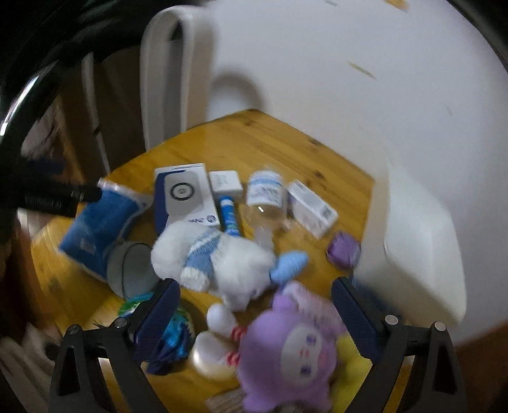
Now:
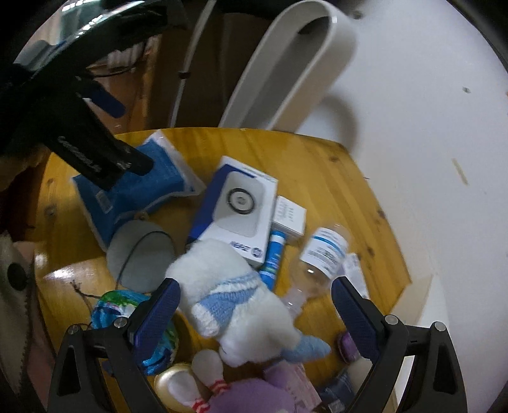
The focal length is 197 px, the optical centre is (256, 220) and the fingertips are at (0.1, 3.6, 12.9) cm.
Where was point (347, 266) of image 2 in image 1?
[294, 192]
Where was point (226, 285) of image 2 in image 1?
[195, 244]
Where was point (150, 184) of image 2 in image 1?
[113, 215]
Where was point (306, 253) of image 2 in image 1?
[249, 198]
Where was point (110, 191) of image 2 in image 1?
[88, 236]
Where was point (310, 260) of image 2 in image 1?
[255, 201]
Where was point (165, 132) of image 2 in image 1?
[105, 178]
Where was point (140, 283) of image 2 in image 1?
[140, 287]
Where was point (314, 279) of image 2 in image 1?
[267, 213]
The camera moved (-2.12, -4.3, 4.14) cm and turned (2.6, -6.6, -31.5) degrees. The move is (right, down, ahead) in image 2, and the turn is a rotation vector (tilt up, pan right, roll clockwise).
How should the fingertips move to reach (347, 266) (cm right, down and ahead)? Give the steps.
Match in image 1: (294, 192)
Lens distortion: too large to triangulate
Depth by eye ≈ 23.3 cm
Right of the camera ≈ 12.0 cm
Down from the camera ≈ 5.9 cm
Offset = (right, down, depth) - fingertips = (12.0, 5.9, 23.3) - (0.1, 3.6, 12.9) = (11.9, 2.3, 10.4) cm
If I closed now, would that point be between the fingertips? no
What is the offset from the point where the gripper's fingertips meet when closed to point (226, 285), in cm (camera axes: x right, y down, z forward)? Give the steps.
Match in image 1: (195, 244)
Lens distortion: small
Without the rotation = (195, 244) rotated by (-2.6, 6.6, 31.5) degrees = (212, 223)
Parallax in y = 223 - 285 = -62 px
Pixels from centre = 223 - 220 = 3 px
Depth = (focal length * move down - pixels from centre * move ahead) / parallax = (197 * (-4.3) - 3 * 4.14) / (-62) = (-847.1 - 12.42) / (-62) = -859.52 / (-62) = 13.9 cm
Right of the camera ≈ -2.2 cm
Down from the camera ≈ 4.8 cm
Offset = (right, down, depth) - fingertips = (-2.2, 4.8, 13.9) - (0.1, 3.6, 12.9) = (-2.3, 1.2, 1.0) cm
If I closed now, would that point be between the fingertips? maybe
